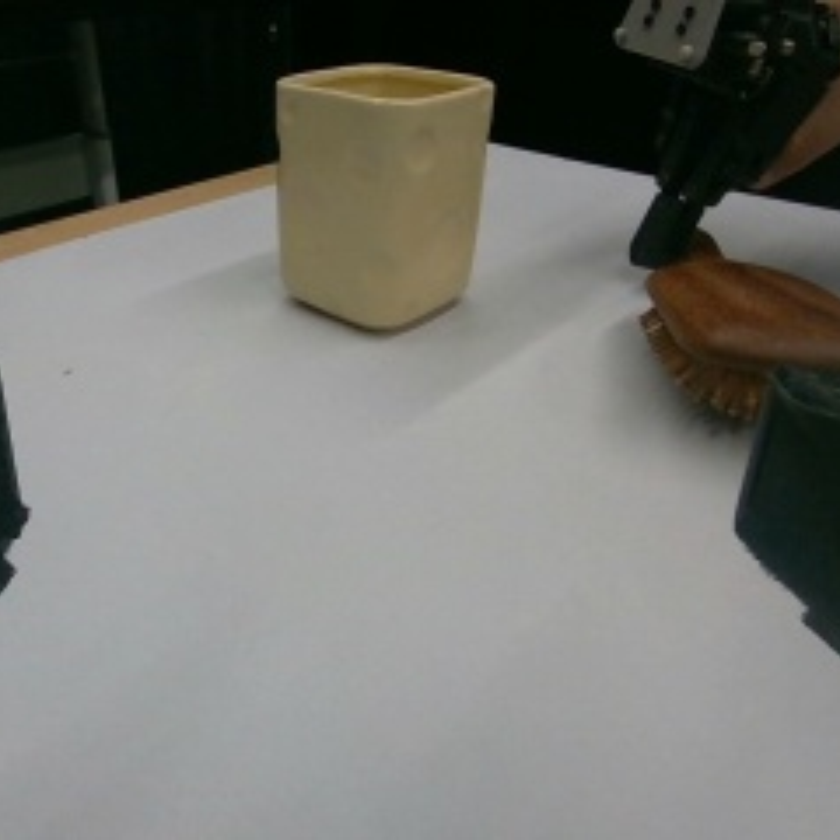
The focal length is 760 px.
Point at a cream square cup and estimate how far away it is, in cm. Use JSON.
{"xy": [383, 124], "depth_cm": 31.6}
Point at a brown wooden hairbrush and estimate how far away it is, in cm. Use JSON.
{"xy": [740, 320], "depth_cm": 30.2}
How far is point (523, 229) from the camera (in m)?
0.510
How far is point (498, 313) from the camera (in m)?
0.402
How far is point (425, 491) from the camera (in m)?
0.275
